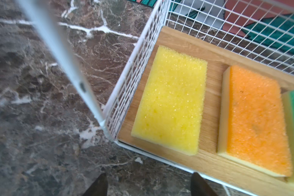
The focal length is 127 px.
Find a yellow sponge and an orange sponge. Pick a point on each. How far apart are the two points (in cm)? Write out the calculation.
Yellow sponge: pixel (172, 101), depth: about 14.6 cm
Orange sponge: pixel (254, 123), depth: about 15.0 cm
Gap across the image: about 10.1 cm
Depth gap = 15.0 - 14.6 = 0.4 cm
Straight-line distance = sqrt(gap across the image^2 + depth gap^2) = sqrt(10.1^2 + 0.4^2) = 10.1 cm
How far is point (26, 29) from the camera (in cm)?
19.2
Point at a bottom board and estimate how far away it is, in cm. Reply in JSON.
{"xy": [225, 169], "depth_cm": 14.3}
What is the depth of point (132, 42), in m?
0.211
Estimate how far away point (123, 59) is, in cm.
19.6
